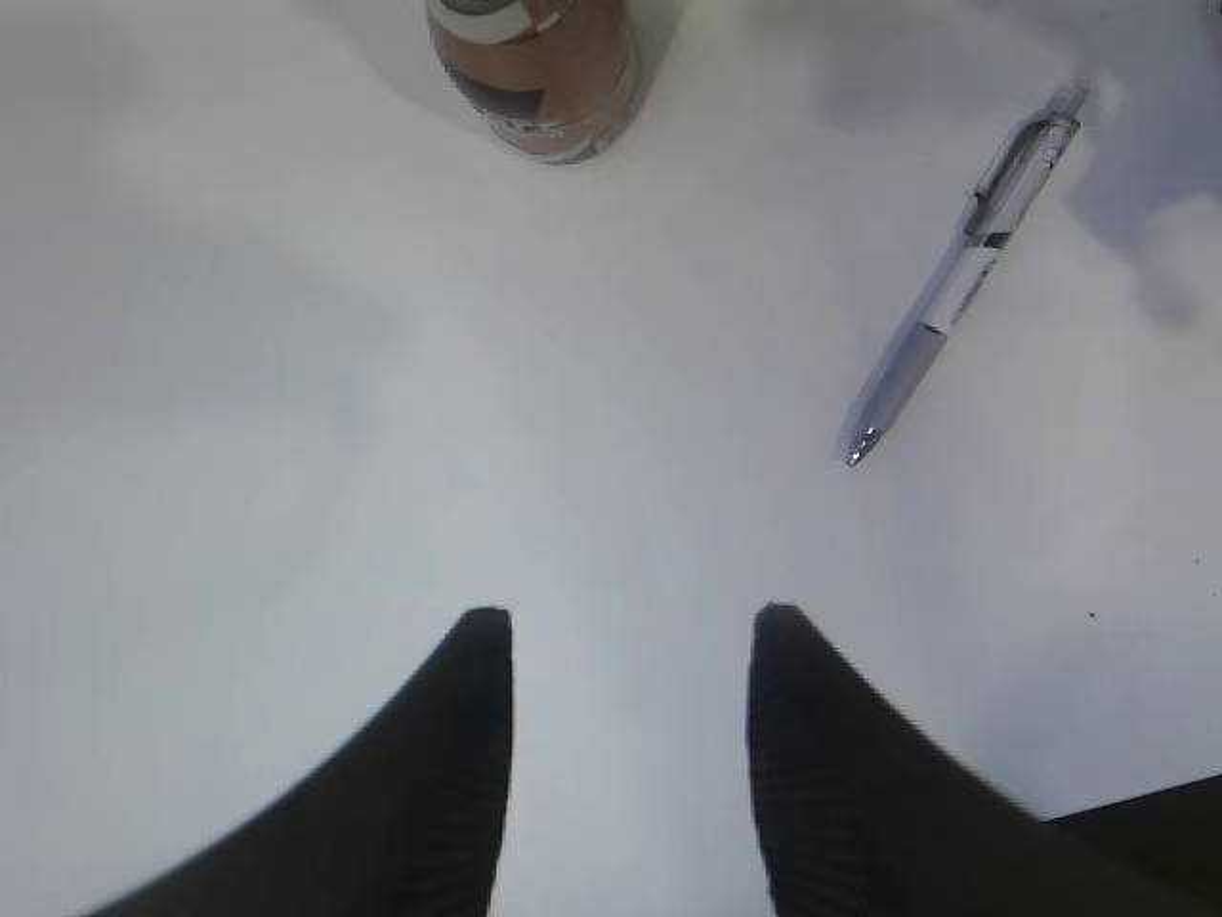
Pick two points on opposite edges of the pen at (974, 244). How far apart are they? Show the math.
Physical span ≈ 14.4 cm
Endpoints: (848, 447), (1071, 88)
Span in the image = √((1071 - 848)² + (447 - 88)²) = 423 px
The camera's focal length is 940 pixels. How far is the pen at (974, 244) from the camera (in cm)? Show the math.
Depth = focal length · physical span / span in the image = 940 · 14.4 / 423 = 32.0 cm
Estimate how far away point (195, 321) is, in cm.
36.1
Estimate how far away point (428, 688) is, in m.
0.096
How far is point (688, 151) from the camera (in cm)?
33.9
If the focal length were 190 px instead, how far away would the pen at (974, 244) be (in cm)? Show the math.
Depth = focal length · physical span / span in the image = 190 · 14.4 / 423 = 6.5 cm
